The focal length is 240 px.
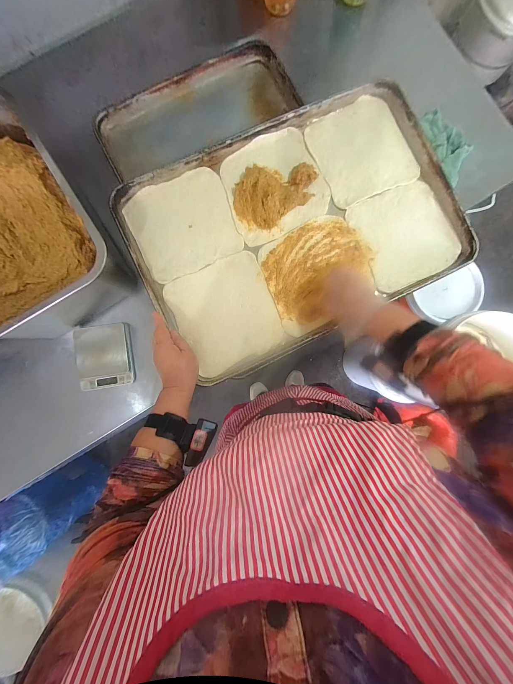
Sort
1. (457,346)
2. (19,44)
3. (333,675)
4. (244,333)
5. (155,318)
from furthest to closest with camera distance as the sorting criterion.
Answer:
(19,44) → (244,333) → (155,318) → (457,346) → (333,675)

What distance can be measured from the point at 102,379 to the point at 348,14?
1008 millimetres

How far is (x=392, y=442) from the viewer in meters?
0.206

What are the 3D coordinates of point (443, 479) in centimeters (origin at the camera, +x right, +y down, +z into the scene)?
(14.1, 10.4, 17.9)

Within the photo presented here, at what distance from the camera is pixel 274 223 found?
0.449 metres

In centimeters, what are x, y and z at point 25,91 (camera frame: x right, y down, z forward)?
(-46.4, -50.4, 48.0)

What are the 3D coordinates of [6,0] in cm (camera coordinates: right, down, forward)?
(-50.2, -68.9, 48.1)

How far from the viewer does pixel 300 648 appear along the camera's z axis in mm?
124

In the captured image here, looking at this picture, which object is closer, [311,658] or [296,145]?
[311,658]

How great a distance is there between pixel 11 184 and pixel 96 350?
1.001 ft

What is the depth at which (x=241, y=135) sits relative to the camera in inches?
17.55

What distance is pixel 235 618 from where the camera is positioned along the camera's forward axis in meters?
0.142

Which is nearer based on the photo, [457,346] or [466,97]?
[457,346]

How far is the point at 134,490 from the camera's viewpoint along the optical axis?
298 millimetres

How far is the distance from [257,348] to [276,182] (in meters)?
0.317

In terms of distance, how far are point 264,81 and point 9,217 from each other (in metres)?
0.567

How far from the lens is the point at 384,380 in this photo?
351mm

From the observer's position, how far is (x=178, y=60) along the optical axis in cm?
55.9

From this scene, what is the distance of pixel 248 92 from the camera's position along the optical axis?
508mm

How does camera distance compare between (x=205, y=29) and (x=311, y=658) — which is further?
(x=205, y=29)

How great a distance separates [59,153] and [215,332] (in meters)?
0.490

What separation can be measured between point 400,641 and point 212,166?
2.058 feet

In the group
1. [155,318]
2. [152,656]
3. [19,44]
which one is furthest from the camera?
[19,44]
